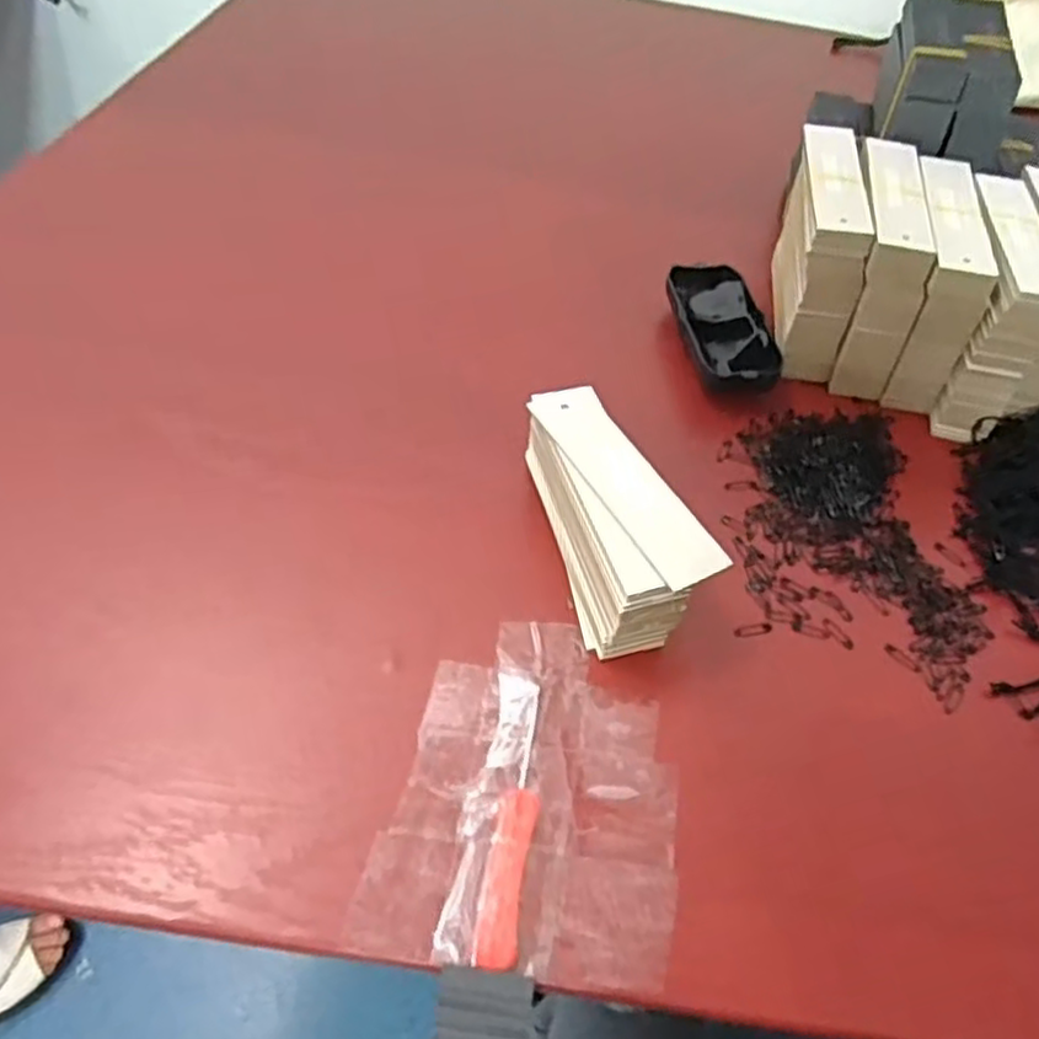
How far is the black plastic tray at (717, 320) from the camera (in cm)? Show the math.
Endpoints: (695, 265), (751, 391)
Real size ≈ 8.7 cm
Apparent size = √((751 - 695)² + (391 - 265)²) = 138 px
Focal length ≈ 830 px
Distance = focal length × real size / apparent size = 830 × 8.7 / 138 = 52.3 cm
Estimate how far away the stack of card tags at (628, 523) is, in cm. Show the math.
Endpoints: (577, 386), (662, 647)
Real size ≈ 13.2 cm
Apparent size = √((662 - 577)² + (647 - 386)²) = 274 px
Distance = focal length × real size / apparent size = 830 × 13.2 / 274 = 40.0 cm
